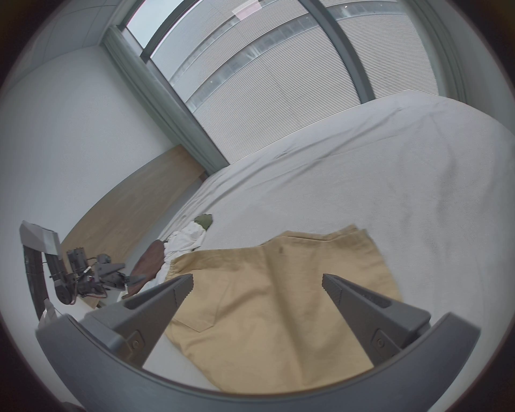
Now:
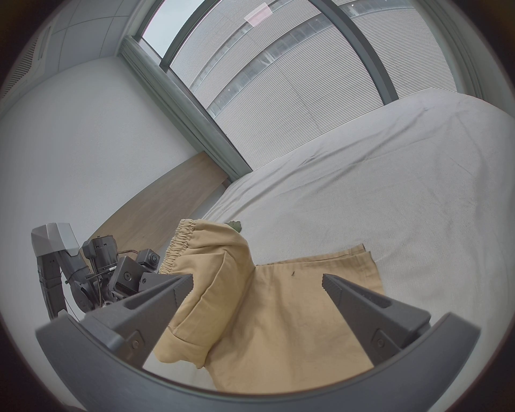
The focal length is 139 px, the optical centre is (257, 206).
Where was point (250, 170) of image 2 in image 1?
[227, 163]
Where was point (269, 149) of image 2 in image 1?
[246, 144]
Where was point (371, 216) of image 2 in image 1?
[327, 208]
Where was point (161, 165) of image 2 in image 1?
[137, 158]
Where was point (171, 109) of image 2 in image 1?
[149, 100]
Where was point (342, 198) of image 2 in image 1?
[304, 191]
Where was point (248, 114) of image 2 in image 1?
[226, 108]
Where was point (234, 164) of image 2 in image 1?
[211, 158]
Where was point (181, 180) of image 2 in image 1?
[157, 174]
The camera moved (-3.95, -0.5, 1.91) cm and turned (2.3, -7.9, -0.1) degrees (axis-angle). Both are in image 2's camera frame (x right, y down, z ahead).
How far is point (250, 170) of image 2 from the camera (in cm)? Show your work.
In image 1: (227, 163)
Lens distortion: small
Corrected for the turn = (227, 163) rotated by (-2.3, 7.9, 0.1) degrees = (247, 170)
Parallax in x = 247 − 250 = -3 px, too small to triangulate
Depth ≈ 135.9 cm
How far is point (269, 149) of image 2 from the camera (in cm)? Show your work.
In image 1: (246, 144)
Lens distortion: small
Corrected for the turn = (246, 144) rotated by (-2.3, 7.9, 0.1) degrees = (265, 151)
Parallax in x = 265 − 269 = -4 px, too small to triangulate
Depth ≈ 121.1 cm
